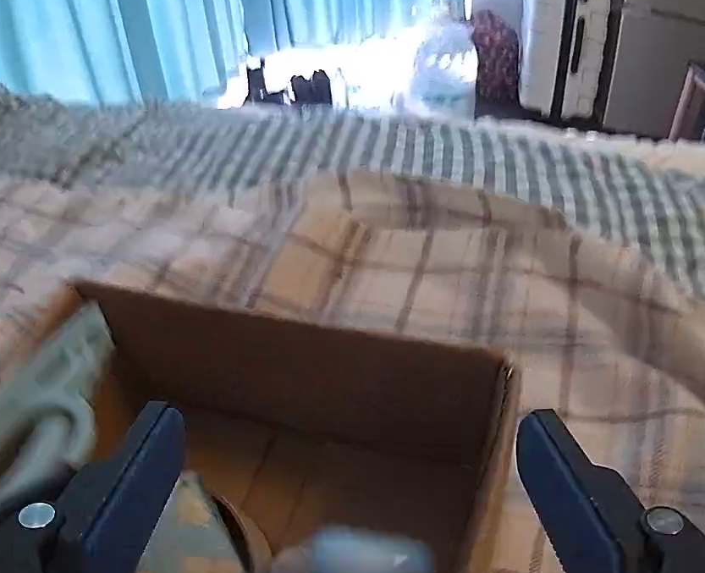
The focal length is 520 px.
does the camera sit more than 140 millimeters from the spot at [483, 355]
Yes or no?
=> Yes
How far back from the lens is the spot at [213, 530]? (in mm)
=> 221 millimeters
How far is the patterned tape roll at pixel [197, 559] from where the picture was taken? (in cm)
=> 21.1 centimeters
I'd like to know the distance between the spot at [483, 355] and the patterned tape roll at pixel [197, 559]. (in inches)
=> 6.3 inches
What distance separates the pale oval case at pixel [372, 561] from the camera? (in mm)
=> 205 millimeters
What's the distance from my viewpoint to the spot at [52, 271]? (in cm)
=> 37.0 centimeters
